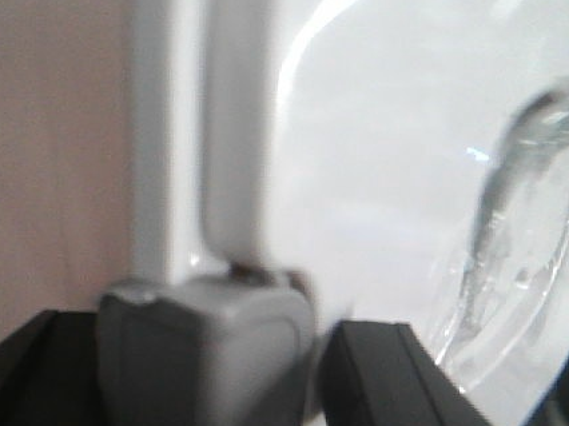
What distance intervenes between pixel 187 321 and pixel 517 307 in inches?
6.36

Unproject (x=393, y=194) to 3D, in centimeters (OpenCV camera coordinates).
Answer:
(2.0, -0.4, 12.5)

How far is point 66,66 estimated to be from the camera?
97mm

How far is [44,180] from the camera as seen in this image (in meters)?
0.109

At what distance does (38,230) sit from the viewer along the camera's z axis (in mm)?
116

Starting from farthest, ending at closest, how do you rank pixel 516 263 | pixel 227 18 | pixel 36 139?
1. pixel 516 263
2. pixel 36 139
3. pixel 227 18

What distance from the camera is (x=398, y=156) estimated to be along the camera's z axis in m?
0.122

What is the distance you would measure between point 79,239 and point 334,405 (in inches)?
1.95

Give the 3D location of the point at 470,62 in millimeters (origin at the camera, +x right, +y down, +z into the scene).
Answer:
(35, -29, 131)

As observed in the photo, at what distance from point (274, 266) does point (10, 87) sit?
2.13 inches

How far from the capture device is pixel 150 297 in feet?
0.294

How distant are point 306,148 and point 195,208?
19 mm

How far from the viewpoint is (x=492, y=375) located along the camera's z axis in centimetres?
23.2

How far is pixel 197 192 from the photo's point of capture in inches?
3.66

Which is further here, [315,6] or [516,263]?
[516,263]

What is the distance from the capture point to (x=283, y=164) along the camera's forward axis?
94 millimetres

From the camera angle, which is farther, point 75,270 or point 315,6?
point 75,270

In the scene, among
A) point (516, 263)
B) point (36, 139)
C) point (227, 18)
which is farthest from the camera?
point (516, 263)

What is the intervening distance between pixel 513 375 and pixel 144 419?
194 millimetres

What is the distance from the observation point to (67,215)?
107 mm

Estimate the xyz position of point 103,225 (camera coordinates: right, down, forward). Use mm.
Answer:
(-28, 2, 101)

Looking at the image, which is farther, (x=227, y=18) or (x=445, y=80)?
(x=445, y=80)

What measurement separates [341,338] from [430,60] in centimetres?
5.1
